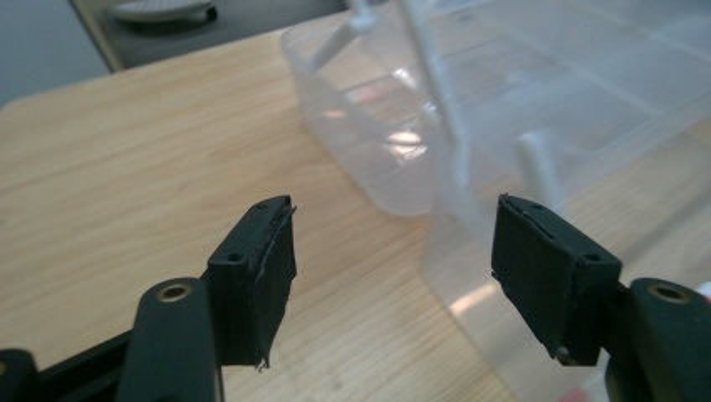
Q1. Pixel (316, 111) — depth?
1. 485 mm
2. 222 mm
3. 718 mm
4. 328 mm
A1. 4.

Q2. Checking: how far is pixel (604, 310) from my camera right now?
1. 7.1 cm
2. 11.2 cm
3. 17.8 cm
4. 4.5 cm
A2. 1.

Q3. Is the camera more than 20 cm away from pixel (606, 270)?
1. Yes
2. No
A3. 2.

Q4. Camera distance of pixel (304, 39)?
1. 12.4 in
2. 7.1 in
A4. 1.

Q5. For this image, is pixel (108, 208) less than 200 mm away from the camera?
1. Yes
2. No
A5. 2.

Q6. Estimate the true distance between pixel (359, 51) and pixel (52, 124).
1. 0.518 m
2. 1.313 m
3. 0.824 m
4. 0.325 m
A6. 4.

